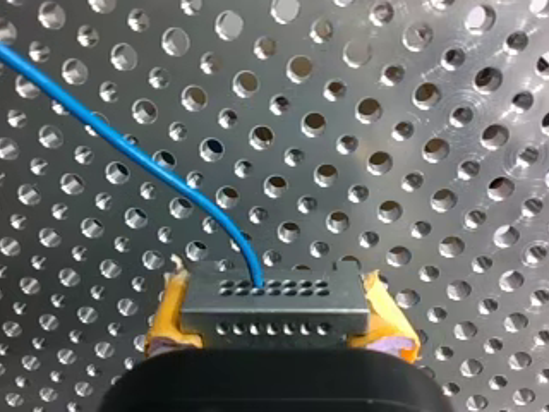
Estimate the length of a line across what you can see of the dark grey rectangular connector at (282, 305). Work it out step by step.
Physical span ≈ 4.1 cm
Edge pixels: (182, 307), (366, 305)
Span in pixels = √((366 − 182)² + (307 − 305)²) = 184 px
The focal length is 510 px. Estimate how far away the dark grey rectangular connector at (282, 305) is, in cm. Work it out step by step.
Distance = focal length × physical span ÷ span in pixels = 510 × 4.1 ÷ 184 = 11.4 cm
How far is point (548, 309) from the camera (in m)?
0.209
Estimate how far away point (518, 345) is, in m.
0.218
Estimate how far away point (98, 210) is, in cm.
21.3
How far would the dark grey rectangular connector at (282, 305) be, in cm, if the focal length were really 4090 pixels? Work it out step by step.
Distance = focal length × physical span ÷ span in pixels = 4090 × 4.1 ÷ 184 = 91.1 cm
